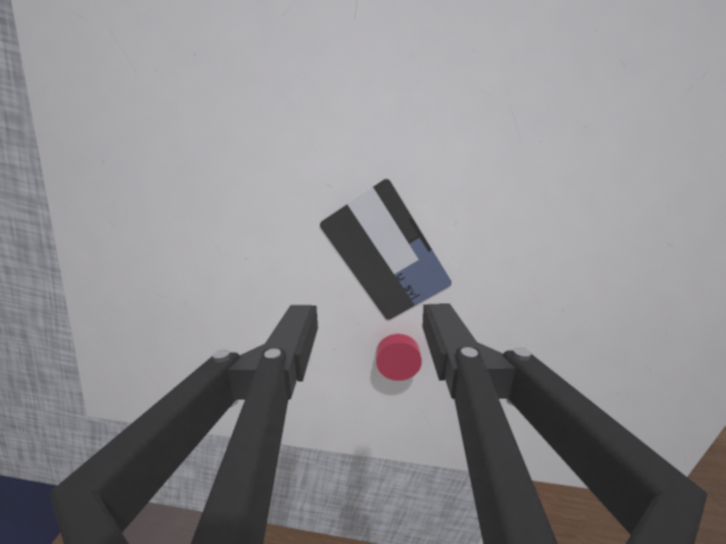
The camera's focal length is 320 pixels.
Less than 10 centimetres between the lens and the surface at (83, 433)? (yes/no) no
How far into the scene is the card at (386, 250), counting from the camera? 21.6 centimetres.
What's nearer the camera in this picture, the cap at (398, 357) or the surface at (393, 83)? The nearer one is the surface at (393, 83).
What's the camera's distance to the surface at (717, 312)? Approximately 22.7 centimetres.
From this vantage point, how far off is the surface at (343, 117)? Depth: 18.9 centimetres.
